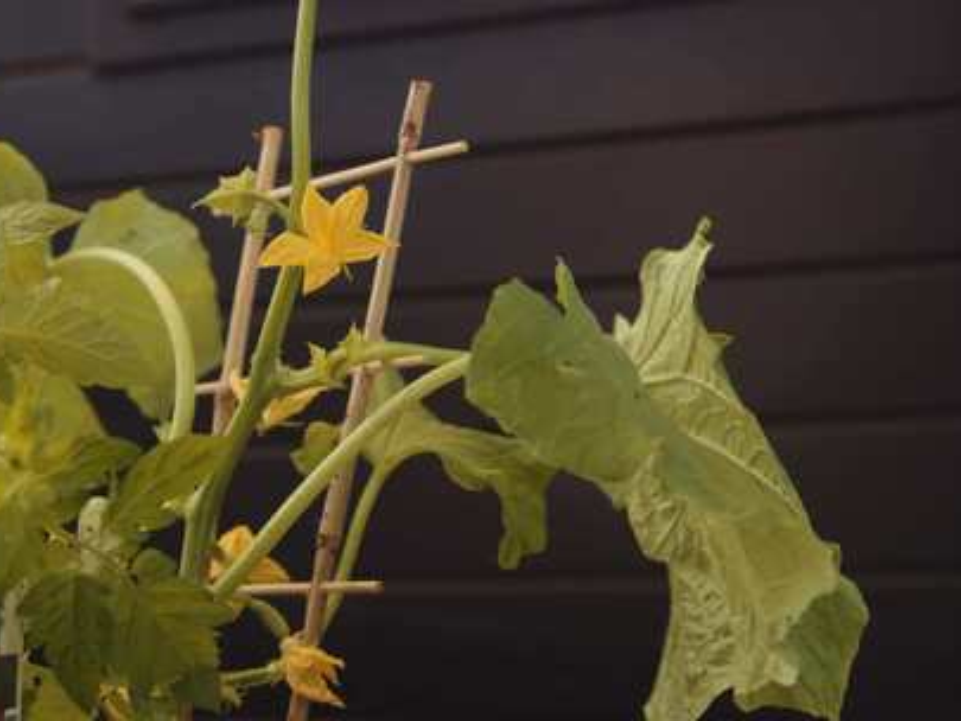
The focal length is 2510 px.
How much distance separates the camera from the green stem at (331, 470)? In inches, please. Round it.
approx. 33in
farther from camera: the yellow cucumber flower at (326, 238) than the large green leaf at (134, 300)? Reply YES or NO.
NO
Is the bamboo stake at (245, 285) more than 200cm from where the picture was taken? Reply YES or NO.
NO
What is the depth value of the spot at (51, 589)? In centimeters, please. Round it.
approx. 78cm
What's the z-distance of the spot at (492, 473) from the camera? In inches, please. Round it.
approx. 35in
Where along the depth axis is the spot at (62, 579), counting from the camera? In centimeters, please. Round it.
approx. 78cm
